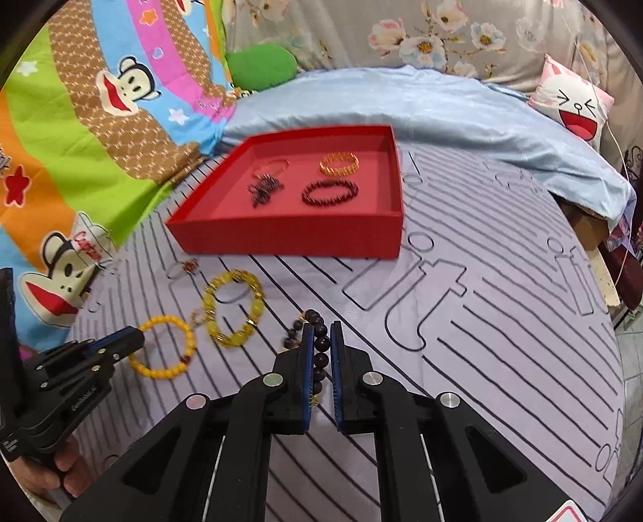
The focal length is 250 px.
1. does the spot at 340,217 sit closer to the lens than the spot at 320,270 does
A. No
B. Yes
B.
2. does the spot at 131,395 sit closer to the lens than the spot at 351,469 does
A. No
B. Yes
A.
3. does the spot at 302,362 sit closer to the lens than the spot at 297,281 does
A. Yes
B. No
A.
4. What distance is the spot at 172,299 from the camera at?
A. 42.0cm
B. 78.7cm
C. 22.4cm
C.
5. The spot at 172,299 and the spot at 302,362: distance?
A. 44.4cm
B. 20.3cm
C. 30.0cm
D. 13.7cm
B.
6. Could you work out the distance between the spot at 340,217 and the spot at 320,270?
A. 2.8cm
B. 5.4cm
B.
